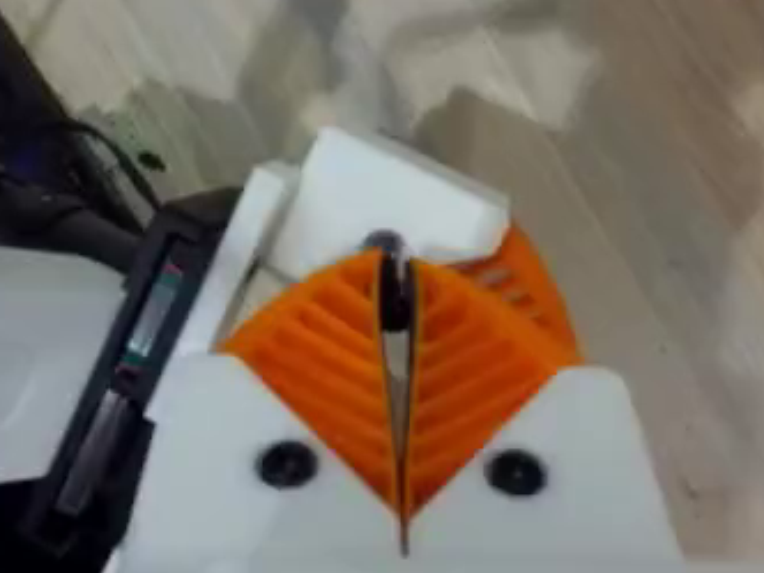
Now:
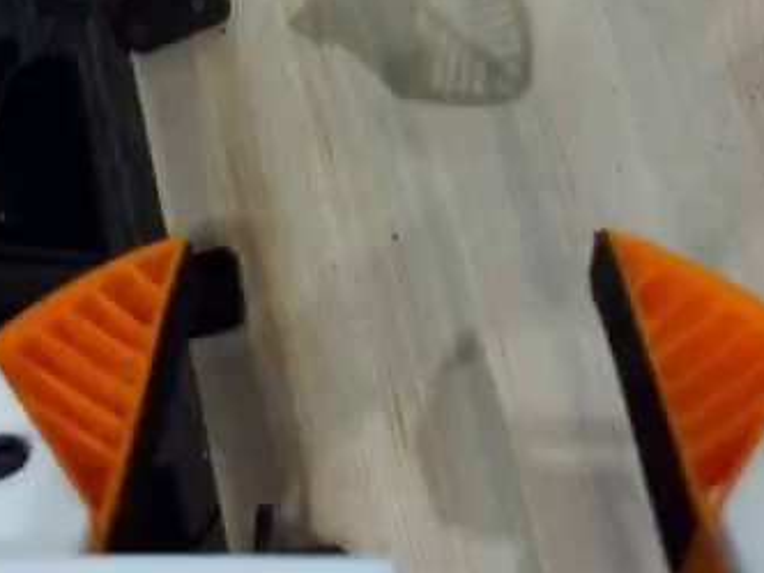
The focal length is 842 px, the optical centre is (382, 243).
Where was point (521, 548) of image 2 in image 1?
out of view
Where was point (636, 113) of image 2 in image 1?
[691, 373]
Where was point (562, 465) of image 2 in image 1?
out of view
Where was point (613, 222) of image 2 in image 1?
[695, 484]
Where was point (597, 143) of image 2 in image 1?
[657, 409]
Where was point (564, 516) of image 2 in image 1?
out of view
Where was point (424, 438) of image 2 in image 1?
out of view
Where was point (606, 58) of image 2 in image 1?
[643, 319]
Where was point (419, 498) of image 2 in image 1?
out of view
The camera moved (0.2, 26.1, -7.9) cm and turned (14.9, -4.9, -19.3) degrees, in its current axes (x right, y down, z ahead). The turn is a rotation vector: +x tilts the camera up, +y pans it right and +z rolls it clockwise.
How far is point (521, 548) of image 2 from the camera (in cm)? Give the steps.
Match in image 1: out of view, so can't triangulate
Depth ≈ 40.4 cm
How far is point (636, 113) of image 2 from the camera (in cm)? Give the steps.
Match in image 1: (691, 373)
Lens distortion: small
With the camera's turn undone = (691, 373) rotated by (-14.9, 4.9, 19.3) degrees = (700, 743)
Disparity in y = 743 - 113 = 630 px
Pixels from centre = 743 - 243 = 500 px
Depth = (focal length * move down - pixels from centre * move ahead) / disparity = (842 * 26.1 - 500 * (-7.9)) / 630 = (21976.2 - (-3950)) / 630 = 25926.2 / 630 = 41.2 cm
